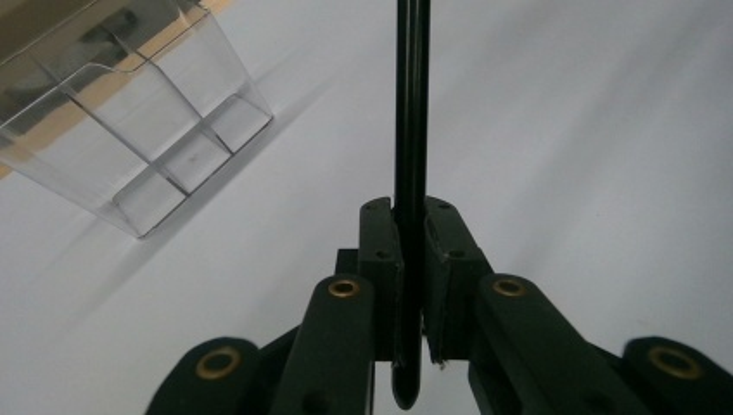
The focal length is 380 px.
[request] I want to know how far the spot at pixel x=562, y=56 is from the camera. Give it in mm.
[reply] 238 millimeters
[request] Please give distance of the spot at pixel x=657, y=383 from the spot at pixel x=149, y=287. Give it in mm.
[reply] 249 millimeters
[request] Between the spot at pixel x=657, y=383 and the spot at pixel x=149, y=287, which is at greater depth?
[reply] the spot at pixel x=149, y=287
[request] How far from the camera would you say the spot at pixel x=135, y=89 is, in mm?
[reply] 198 millimeters
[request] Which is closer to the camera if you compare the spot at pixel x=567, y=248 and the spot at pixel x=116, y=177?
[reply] the spot at pixel x=567, y=248
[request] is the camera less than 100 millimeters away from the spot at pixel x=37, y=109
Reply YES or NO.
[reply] NO
